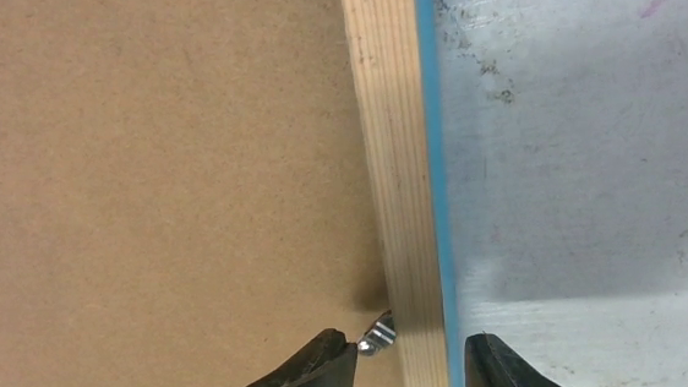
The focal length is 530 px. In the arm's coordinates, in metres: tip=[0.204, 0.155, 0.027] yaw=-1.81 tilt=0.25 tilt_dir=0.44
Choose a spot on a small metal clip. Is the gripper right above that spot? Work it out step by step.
Small metal clip: pixel (377, 336)
Going straight down, the gripper lands at: (406, 336)
Gap right in the picture ≈ -0.010 m
Gap up in the picture ≈ -0.009 m
Picture right, in the arm's axes = (cos(yaw), sin(yaw)) = (cos(-1.81), sin(-1.81)) = (-0.237, -0.972)
Picture up, in the arm's axes = (-sin(yaw), cos(yaw)) = (0.972, -0.237)
Move = gap right * picture right + gap up * picture up = -0.010 * (-0.237, -0.972) + (-0.009) * (0.972, -0.237) = (-0.006, 0.012) m
Goal = tip + move = (0.204, 0.155) + (-0.006, 0.012) = (0.198, 0.167) m
Length of the move = sqrt((-0.006)^2 + 0.012^2) = 0.013 m
Lined up (within 0.02 m)? 0.013 < 0.02, so yes
